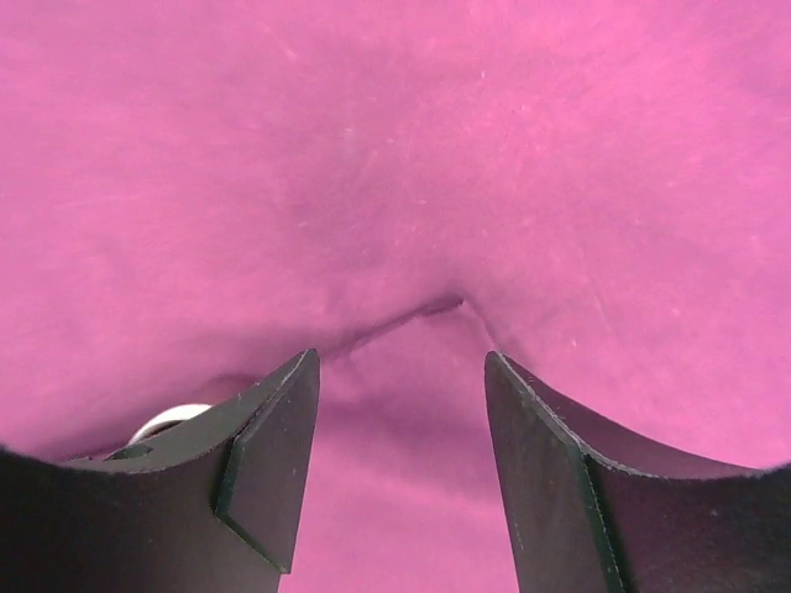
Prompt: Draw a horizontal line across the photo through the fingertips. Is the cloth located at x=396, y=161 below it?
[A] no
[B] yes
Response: [A]

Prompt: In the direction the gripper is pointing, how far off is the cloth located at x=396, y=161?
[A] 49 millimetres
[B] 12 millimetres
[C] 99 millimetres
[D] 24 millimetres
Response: [C]

